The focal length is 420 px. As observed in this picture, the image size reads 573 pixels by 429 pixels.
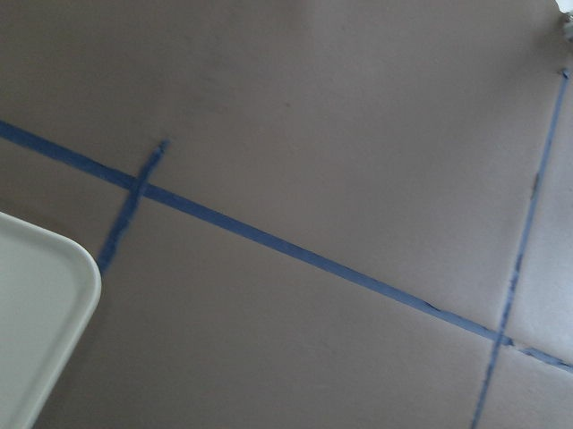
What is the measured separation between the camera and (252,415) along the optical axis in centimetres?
32.3

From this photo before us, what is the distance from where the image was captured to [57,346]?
261 mm

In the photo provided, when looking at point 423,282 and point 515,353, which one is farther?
point 515,353

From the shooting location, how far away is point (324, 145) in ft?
1.170

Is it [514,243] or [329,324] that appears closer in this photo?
[329,324]

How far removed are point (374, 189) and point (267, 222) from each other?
11.1 centimetres

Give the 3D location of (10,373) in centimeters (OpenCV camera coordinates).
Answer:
(-16.7, 9.5, 25.1)

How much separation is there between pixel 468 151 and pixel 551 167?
14.0 cm

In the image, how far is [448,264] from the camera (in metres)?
0.417

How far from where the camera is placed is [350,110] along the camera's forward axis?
36.9 centimetres

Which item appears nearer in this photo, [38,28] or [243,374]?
[38,28]

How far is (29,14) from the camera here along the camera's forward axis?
0.863ft

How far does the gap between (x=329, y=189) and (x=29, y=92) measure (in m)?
0.228

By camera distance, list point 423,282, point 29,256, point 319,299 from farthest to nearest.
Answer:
point 423,282 > point 319,299 > point 29,256

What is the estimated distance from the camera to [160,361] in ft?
0.963

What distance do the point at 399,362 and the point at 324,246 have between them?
136mm

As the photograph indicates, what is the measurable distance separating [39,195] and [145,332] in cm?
11.3

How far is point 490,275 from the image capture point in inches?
17.47

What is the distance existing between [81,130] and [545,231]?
494 millimetres

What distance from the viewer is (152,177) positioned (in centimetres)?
29.4

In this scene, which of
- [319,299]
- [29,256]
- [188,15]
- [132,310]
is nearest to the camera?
[29,256]

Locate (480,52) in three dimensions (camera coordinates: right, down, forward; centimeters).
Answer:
(20.7, -17.6, 44.4)

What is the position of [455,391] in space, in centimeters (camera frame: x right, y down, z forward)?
(16.9, 17.7, 41.8)
